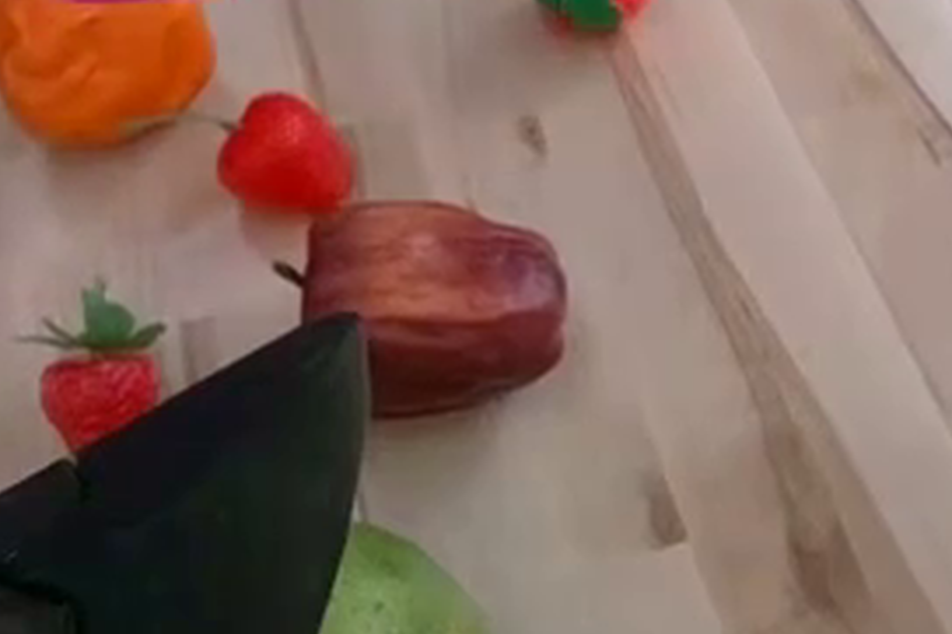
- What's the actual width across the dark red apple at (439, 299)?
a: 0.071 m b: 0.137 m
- a
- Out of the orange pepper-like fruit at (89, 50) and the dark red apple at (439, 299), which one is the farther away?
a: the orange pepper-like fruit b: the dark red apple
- a
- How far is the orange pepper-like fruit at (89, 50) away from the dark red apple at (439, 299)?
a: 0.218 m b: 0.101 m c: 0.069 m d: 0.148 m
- d
